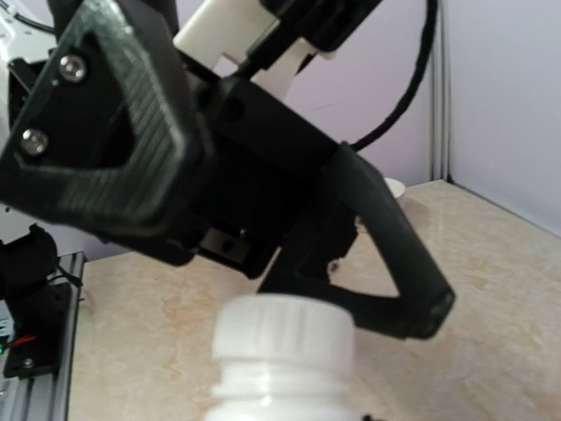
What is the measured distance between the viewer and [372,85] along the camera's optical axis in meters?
0.836

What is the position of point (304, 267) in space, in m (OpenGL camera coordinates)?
(0.010, -0.020, -0.159)

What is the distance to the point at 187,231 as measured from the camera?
151 millimetres

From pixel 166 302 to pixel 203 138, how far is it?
556mm

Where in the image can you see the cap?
[284,333]

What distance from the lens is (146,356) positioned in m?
0.488

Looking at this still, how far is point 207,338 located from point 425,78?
2.204 ft

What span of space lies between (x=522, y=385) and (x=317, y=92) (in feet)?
1.944

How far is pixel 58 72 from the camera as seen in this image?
104 mm

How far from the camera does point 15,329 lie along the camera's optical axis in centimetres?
53.8

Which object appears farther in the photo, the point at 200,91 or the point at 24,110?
the point at 200,91

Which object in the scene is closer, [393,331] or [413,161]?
[393,331]

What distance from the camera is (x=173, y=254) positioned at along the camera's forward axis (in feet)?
0.496

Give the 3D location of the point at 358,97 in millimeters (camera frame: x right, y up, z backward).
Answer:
(157, 216, -835)

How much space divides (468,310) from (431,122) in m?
0.514

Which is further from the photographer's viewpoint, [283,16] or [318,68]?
[318,68]

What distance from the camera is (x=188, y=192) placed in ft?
0.218

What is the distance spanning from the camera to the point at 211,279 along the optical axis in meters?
0.633
